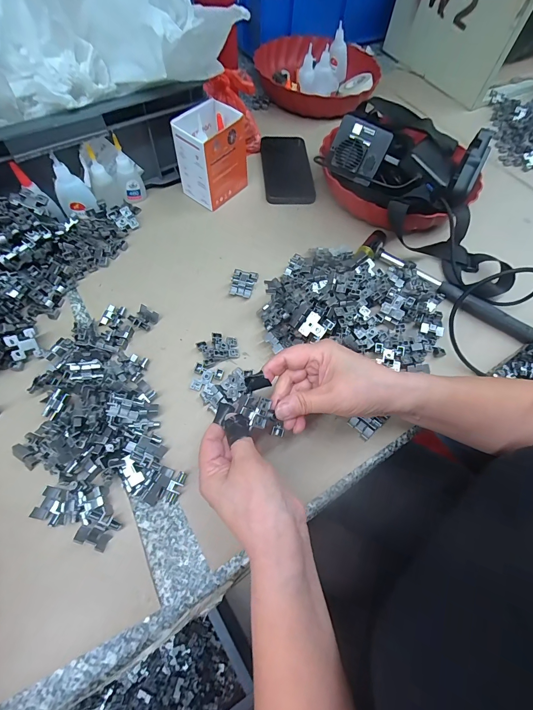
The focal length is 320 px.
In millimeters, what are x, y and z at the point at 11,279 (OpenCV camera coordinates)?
(-304, -90, 388)

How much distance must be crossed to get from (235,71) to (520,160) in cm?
55.0

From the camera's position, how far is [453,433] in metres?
0.31

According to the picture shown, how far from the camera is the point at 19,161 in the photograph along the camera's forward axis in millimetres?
378

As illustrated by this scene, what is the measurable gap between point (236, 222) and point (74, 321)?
26.9 centimetres

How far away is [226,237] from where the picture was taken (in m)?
0.48

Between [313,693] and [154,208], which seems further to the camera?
[154,208]

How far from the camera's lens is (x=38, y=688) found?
23.7cm

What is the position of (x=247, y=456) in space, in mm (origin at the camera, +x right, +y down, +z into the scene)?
(-15, 82, 249)

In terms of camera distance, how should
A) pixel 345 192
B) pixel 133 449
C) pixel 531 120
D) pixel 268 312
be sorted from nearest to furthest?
pixel 133 449
pixel 268 312
pixel 345 192
pixel 531 120

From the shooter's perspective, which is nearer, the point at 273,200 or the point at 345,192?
the point at 345,192

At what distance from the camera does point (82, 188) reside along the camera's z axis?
0.43 metres

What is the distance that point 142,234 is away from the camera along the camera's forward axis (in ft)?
1.54

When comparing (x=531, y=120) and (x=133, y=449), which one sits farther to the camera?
(x=531, y=120)

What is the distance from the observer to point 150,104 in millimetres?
420

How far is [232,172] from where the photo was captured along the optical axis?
1.593 feet

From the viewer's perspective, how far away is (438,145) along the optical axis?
19.70 inches

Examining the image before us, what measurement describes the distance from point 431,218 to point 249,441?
1.336 ft

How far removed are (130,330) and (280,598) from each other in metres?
0.31

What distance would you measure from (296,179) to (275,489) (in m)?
0.50

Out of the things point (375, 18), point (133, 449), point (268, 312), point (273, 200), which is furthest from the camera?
point (375, 18)

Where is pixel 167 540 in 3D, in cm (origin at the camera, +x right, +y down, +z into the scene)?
(-9.0, 17.0, 28.4)

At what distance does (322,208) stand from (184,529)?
0.49 metres
